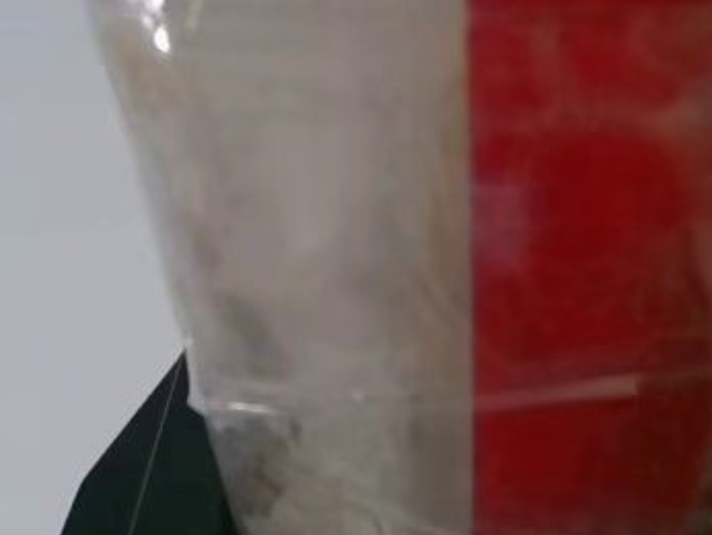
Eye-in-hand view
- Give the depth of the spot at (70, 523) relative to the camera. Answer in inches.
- 2.6 inches from the camera.
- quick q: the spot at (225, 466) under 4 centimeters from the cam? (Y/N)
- N
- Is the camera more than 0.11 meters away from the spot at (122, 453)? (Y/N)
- N
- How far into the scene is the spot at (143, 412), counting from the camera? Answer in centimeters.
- I'd say 7.7 centimeters.
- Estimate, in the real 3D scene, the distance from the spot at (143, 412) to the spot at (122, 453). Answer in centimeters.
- approx 0.5 centimeters
